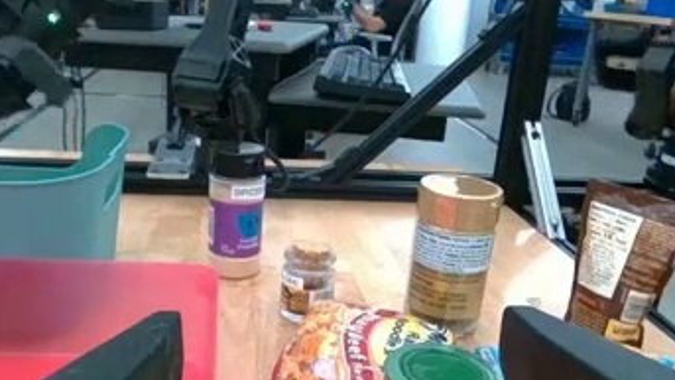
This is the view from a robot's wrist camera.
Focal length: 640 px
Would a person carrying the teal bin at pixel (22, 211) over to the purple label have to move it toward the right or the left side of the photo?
right
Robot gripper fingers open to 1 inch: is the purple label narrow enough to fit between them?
No
